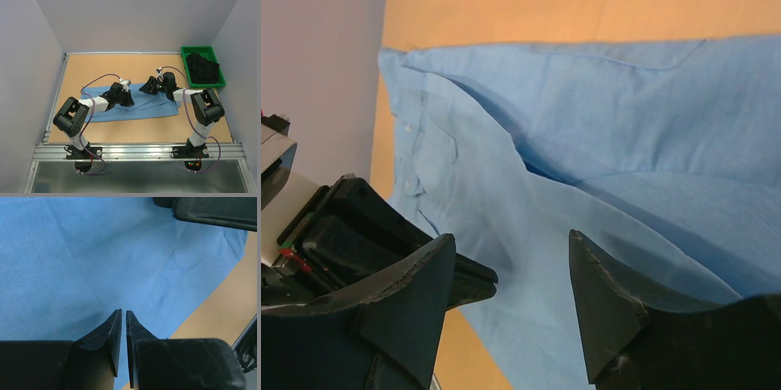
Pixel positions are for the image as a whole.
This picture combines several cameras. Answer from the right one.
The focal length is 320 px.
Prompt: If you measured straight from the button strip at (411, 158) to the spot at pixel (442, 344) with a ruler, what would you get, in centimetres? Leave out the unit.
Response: 25.3

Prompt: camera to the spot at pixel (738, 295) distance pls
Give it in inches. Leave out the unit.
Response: 5.2

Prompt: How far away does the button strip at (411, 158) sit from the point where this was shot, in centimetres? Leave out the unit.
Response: 45.9

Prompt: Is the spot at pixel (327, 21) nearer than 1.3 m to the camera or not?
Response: Yes.

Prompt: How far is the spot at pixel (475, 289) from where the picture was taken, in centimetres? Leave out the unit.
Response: 22.9

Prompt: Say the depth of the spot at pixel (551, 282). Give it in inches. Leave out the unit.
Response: 8.9

